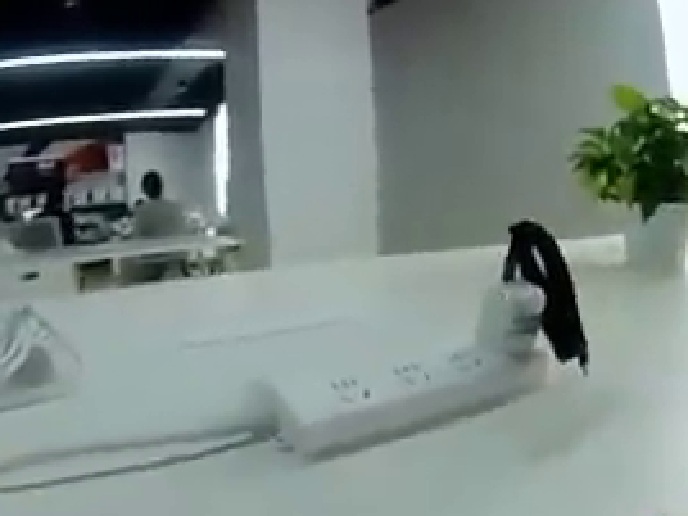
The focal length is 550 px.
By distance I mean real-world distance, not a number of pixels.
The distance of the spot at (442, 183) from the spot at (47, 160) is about 3.50 m.
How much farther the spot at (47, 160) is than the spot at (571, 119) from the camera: 1.73 m.
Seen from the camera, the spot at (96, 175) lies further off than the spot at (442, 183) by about 0.95 m.
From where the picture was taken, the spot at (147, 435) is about 0.31 m away.
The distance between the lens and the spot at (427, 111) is 3.73 m.
